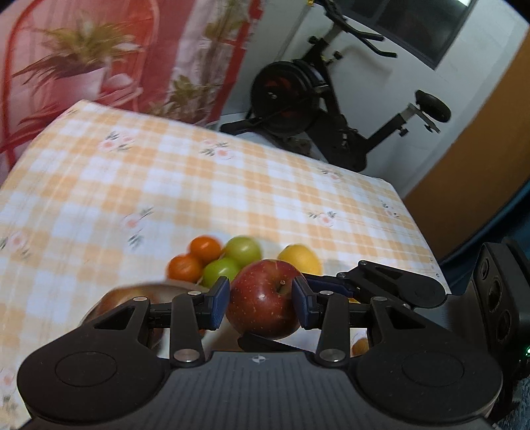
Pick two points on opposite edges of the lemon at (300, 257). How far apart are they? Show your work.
Real span ≈ 5.5 cm
Endpoints: (284, 248), (322, 269)
Span in the image = √((322 − 284)² + (269 − 248)²) = 43 px
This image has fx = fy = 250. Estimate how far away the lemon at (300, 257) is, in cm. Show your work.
Distance from the camera = focal length × real span ÷ span in the image = 250 × 5.5 ÷ 43 = 32.0 cm
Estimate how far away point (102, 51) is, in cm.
37.7
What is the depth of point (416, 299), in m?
0.154
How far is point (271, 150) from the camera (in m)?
0.527
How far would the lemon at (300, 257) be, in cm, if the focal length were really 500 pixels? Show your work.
Distance from the camera = focal length × real span ÷ span in the image = 500 × 5.5 ÷ 43 = 64.0 cm
